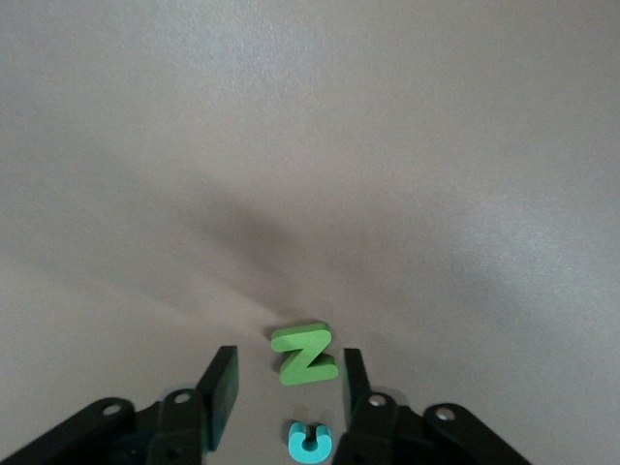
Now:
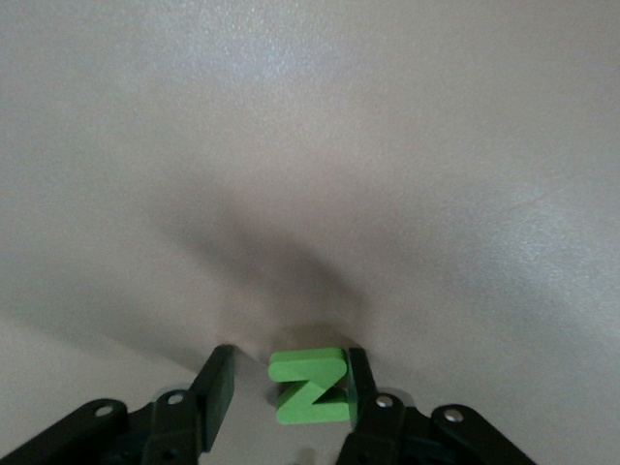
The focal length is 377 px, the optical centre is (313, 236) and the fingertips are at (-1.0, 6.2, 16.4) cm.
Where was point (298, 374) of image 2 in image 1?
[294, 345]
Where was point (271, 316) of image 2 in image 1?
[270, 296]
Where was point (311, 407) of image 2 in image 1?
[306, 370]
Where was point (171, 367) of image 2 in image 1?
[184, 333]
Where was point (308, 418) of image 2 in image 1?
[303, 379]
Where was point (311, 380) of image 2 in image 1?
[305, 348]
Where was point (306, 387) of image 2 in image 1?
[301, 354]
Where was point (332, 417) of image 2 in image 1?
[323, 376]
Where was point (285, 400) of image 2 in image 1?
[284, 367]
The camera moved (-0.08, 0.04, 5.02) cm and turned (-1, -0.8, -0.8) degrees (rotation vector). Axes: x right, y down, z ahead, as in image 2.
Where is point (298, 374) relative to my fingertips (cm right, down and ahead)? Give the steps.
In image 1: (294, 345)
Lens distortion: small
Without the rotation = (294, 345) rotated by (1, 0.8, 0.8) degrees = (298, 338)
Disparity in y = 338 - 374 = -36 px
Pixels from centre = 338 - 236 = 102 px
Depth = (focal length · move down - pixels from centre · move ahead) / disparity = (377 · 0.04 - 102 · 5.02) / (-36) = (15.08 - 512.04) / (-36) = -496.96 / (-36) = 13.8 cm
Right of the camera = (x - centre x) · depth / focal length = (298 - 313) · 13.8 / 377 = -0.5 cm
Down from the camera = (y - centre y) · depth / focal length = (374 - 236) · 13.8 / 377 = 5.1 cm
From the fingertips = (right, down, depth) - fingertips = (-0.5, 5.1, 13.8) - (-1.0, 6.2, 16.4) = (0.5, -1.1, -2.6) cm
Between the fingers? maybe
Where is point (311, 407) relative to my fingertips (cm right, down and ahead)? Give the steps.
In image 1: (306, 370)
Lens distortion: small
Without the rotation = (306, 370) rotated by (1, 0.8, 0.8) degrees = (309, 363)
Disparity in y = 363 - 407 = -44 px
Pixels from centre = 363 - 236 = 127 px
Depth = (focal length · move down - pixels from centre · move ahead) / disparity = (377 · 0.04 - 127 · 5.02) / (-44) = (15.08 - 637.54) / (-44) = -622.46 / (-44) = 14.1 cm
Right of the camera = (x - centre x) · depth / focal length = (311 - 313) · 14.1 / 377 = -0.1 cm
Down from the camera = (y - centre y) · depth / focal length = (407 - 236) · 14.1 / 377 = 6.4 cm
From the fingertips = (right, down, depth) - fingertips = (-0.1, 6.4, 14.1) - (-1.0, 6.2, 16.4) = (0.9, 0.2, -2.3) cm
Between the fingers? yes
